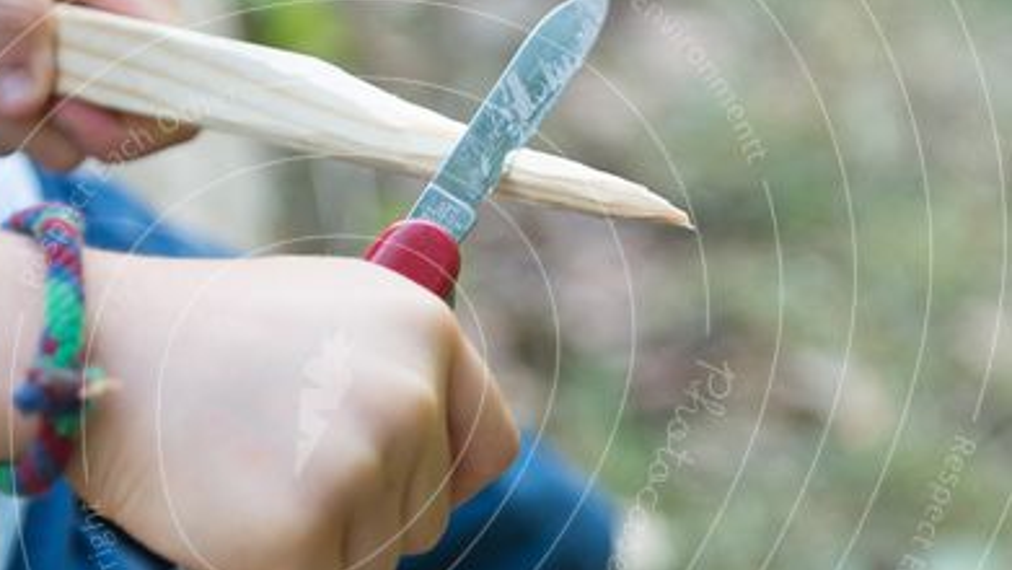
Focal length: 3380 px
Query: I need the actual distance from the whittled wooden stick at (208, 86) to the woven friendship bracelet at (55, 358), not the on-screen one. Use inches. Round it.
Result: Approximately 3 inches.
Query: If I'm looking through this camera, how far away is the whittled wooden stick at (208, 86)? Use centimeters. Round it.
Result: Approximately 64 centimeters.
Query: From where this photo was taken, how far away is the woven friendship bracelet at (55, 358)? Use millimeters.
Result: Approximately 593 millimeters.
